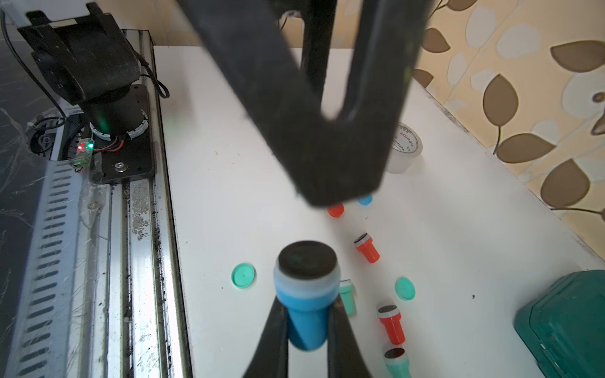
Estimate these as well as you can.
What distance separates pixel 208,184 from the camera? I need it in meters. 0.324 m.
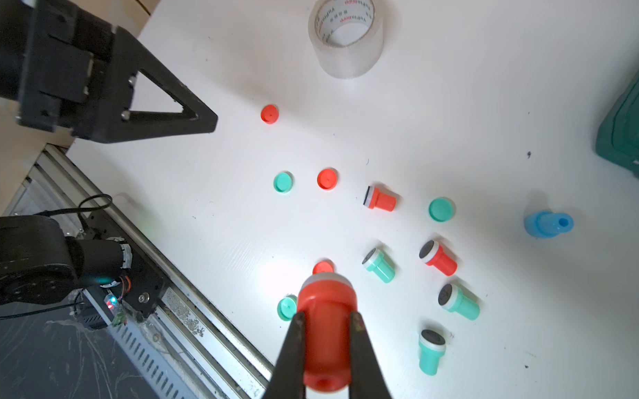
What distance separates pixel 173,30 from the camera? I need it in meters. 0.446 m.
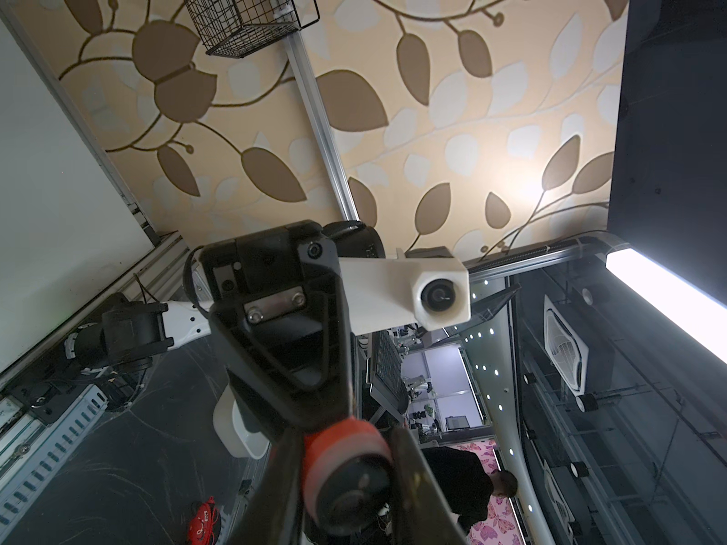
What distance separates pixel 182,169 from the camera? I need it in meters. 0.618 m.
